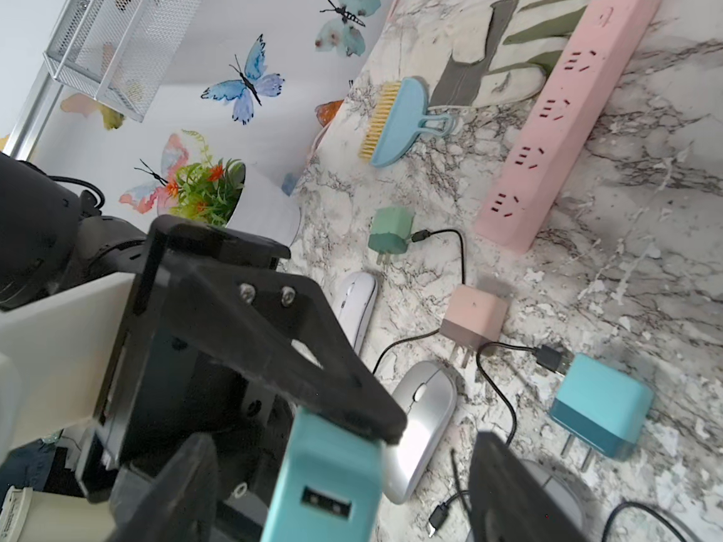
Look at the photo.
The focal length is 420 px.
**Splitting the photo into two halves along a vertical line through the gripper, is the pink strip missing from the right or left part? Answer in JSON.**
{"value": "left"}

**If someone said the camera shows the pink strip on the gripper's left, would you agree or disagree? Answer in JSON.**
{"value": "disagree"}

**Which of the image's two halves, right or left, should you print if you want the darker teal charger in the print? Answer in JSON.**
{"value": "right"}

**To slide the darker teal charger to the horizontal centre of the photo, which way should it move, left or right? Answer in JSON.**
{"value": "left"}

